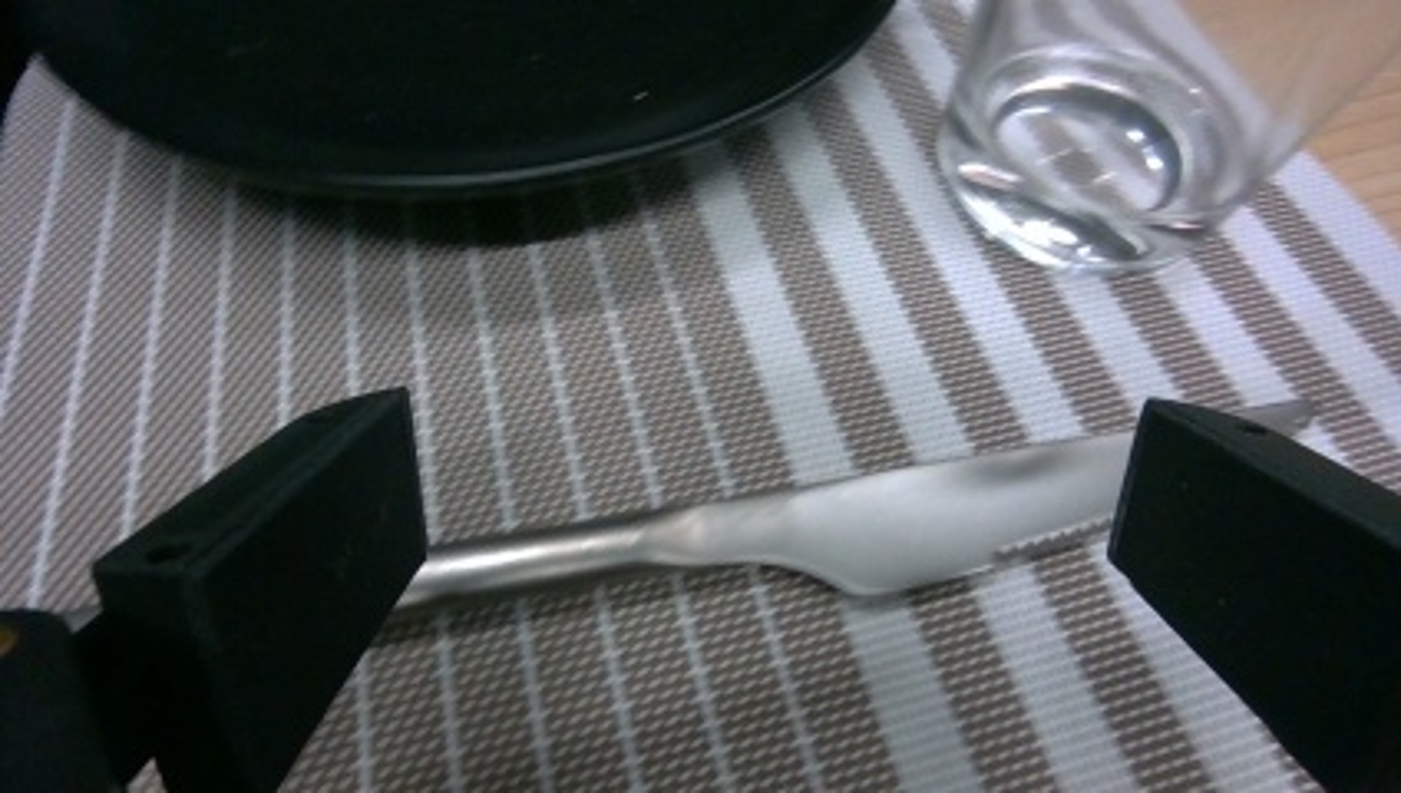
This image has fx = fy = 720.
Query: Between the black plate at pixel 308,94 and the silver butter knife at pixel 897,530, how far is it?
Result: That's roughly 15.6 centimetres.
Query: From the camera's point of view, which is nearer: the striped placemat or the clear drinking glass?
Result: Closer: the striped placemat
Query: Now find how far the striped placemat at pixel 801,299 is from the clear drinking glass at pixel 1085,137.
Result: Straight line: 8.6 centimetres.
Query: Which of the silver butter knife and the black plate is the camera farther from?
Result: The black plate.
